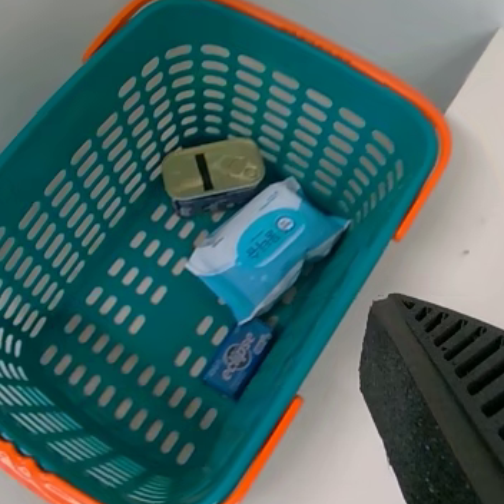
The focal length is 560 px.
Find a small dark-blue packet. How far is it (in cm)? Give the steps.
Position in the image: (239, 358)
Edges: (218, 389), (262, 322)
Size in pixels = √((262 - 218)² + (389 - 322)²) = 80 px
Actual size ≈ 7.5 cm
Distance from the camera = focal length × actual size / size in pixels = 560 × 7.5 / 80 = 52.5 cm
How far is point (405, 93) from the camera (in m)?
0.43
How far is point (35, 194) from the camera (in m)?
0.44
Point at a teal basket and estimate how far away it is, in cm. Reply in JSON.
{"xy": [12, 158], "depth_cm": 40.1}
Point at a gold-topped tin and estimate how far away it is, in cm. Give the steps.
Position in the image: (214, 169)
Edges: (164, 186), (264, 165)
Size in pixels = √((264 - 164)² + (186 - 165)²) = 102 px
Actual size ≈ 10.2 cm
Distance from the camera = focal length × actual size / size in pixels = 560 × 10.2 / 102 = 56.0 cm
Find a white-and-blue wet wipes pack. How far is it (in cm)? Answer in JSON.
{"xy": [268, 246], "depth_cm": 53.0}
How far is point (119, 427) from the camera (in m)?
0.52
